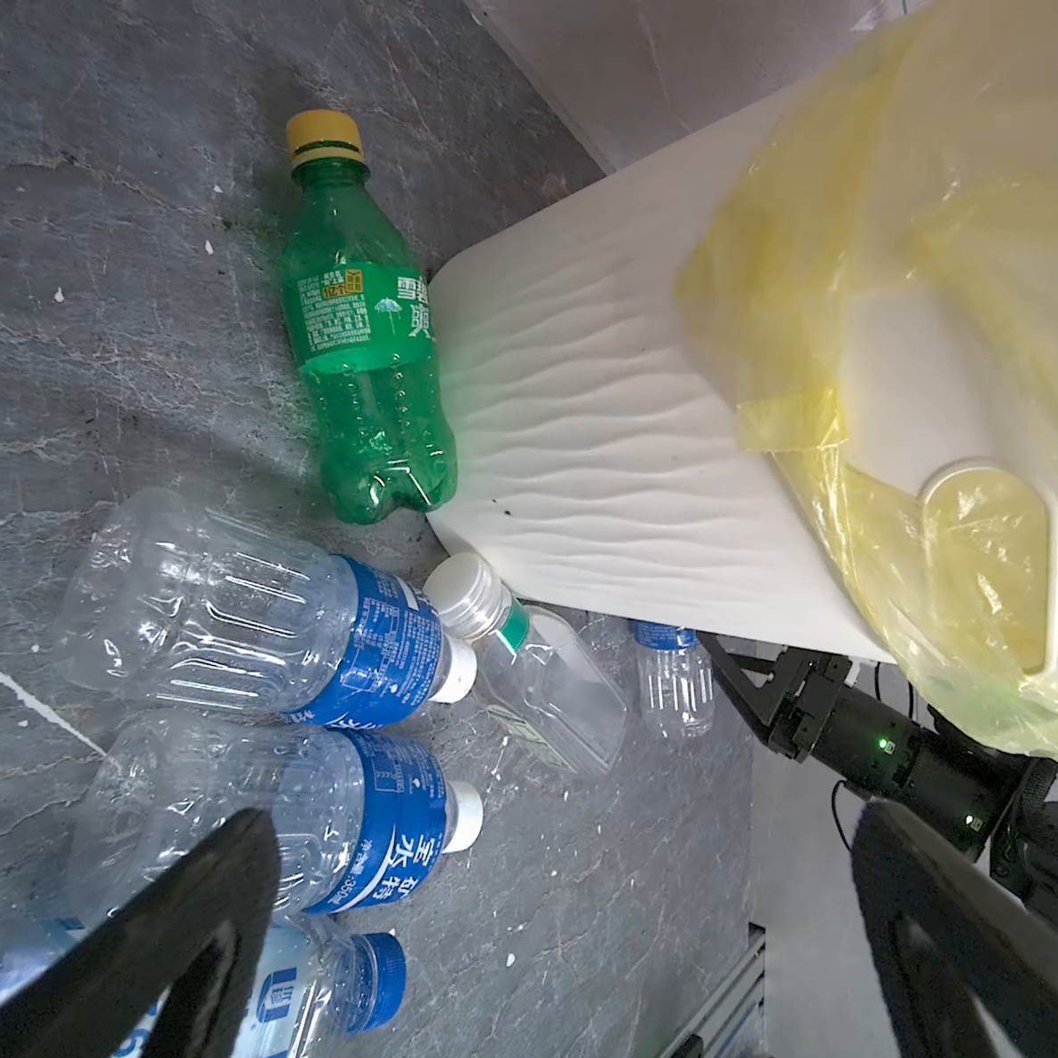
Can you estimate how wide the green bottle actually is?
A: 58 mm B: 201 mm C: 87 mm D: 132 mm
A

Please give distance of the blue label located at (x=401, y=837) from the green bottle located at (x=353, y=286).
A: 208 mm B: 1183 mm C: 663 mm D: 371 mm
A

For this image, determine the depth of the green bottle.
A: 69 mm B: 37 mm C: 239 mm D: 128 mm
C

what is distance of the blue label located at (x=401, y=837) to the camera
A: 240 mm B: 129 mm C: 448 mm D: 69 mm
A

